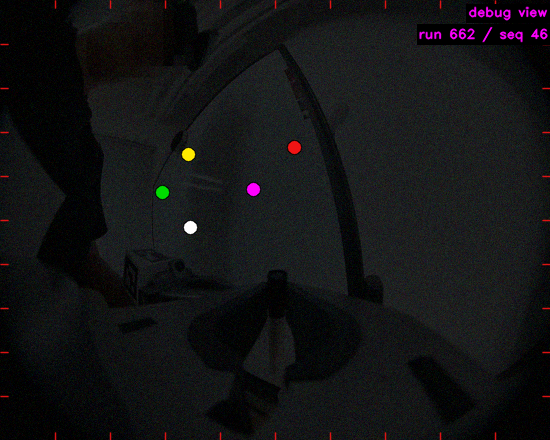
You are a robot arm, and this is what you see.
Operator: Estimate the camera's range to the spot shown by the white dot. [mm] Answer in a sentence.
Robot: The estimated depth of the spot shown by the white dot from the camera is 361 millimeters.
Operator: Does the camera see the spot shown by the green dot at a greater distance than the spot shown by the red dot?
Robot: yes
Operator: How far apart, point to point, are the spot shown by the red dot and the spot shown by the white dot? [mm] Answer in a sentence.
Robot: The distance separating the spot shown by the red dot and the spot shown by the white dot is roughly 370 millimeters.
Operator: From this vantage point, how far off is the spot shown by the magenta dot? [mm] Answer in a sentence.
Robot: The spot shown by the magenta dot is at a depth of 226 millimeters.
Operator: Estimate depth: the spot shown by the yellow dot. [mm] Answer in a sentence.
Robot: Looking through the camera, the spot shown by the yellow dot is about 394 millimeters away.
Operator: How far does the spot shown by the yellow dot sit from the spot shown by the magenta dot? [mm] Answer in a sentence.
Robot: The Euclidean distance from the spot shown by the magenta dot to the spot shown by the yellow dot measures 376 millimeters.
